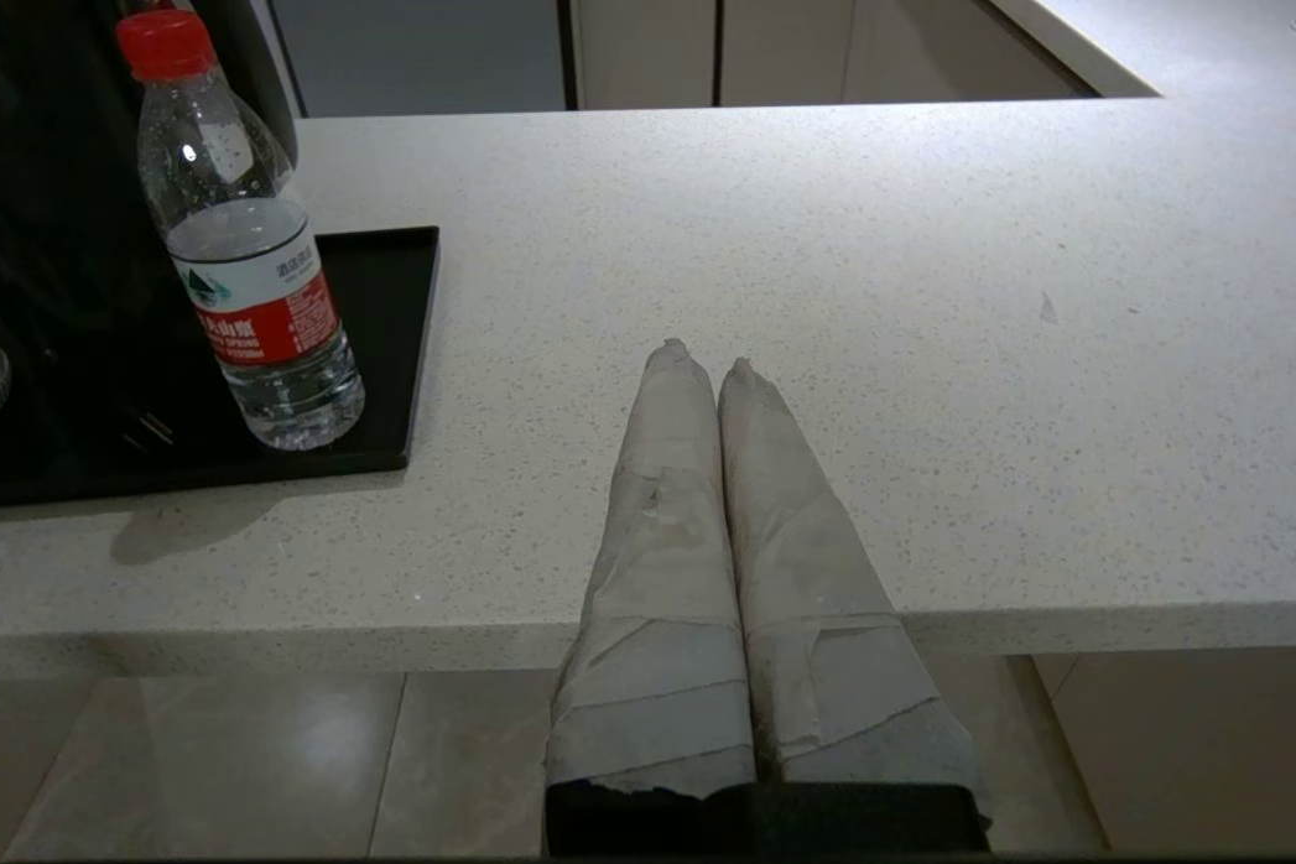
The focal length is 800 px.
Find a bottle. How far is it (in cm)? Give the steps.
Location: (227, 208)
Edge pixels: (169, 250), (302, 205)
Span in the image = √((302 − 169)² + (250 − 205)²) = 140 px
Physical span ≈ 6.2 cm
Depth = focal length × physical span / span in the image = 800 × 6.2 / 140 = 35.4 cm
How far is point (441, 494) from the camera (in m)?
0.396
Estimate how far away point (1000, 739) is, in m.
1.089
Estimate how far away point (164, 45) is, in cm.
30.7
